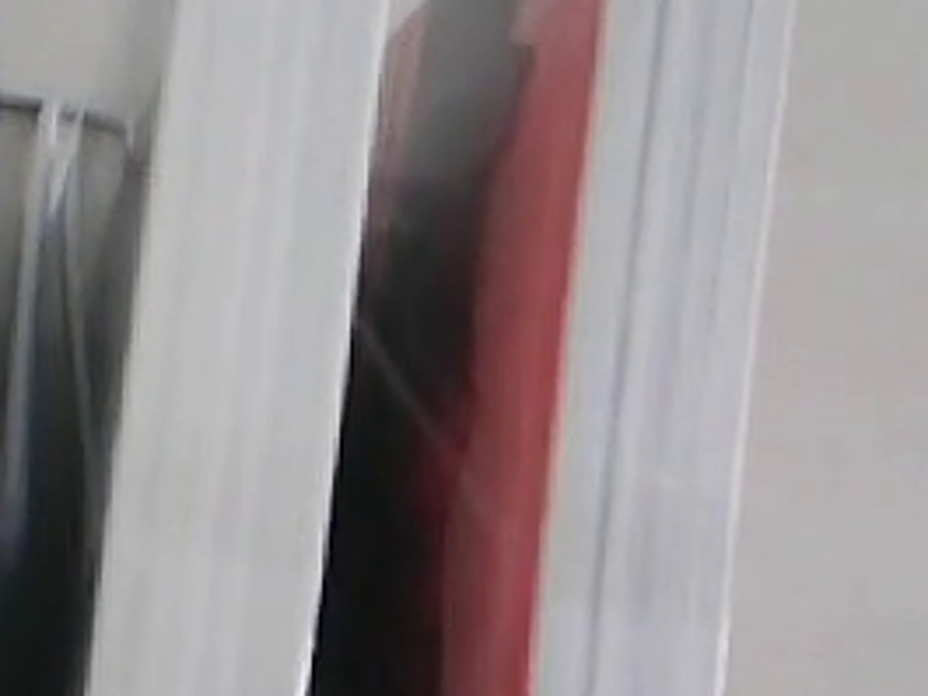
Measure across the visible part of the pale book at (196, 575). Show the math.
True size ≈ 1.7 cm
Opposite edges: (102, 564), (321, 590)
Size in pixels = √((321 − 102)² + (590 − 564)²) = 221 px
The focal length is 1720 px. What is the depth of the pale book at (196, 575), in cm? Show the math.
Depth = focal length × true size ÷ size in pixels = 1720 × 1.7 ÷ 221 = 13.2 cm
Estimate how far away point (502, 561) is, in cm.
14.6
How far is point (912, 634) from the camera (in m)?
0.368
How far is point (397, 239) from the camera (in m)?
0.190
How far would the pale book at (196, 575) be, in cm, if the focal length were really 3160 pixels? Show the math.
Depth = focal length × true size ÷ size in pixels = 3160 × 1.7 ÷ 221 = 24.3 cm
